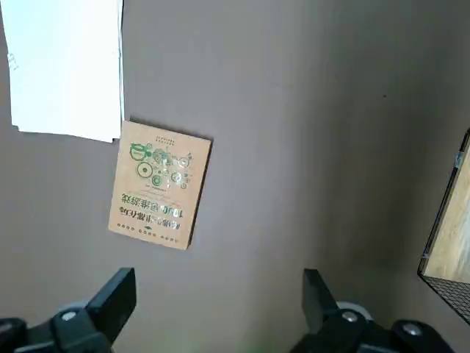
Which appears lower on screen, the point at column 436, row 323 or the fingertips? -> the point at column 436, row 323
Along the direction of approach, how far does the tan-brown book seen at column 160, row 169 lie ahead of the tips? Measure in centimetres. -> approx. 40.3 centimetres
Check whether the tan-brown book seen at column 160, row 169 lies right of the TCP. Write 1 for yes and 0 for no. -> 0
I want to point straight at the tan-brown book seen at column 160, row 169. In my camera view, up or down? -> up
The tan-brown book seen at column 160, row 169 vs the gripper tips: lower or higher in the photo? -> higher
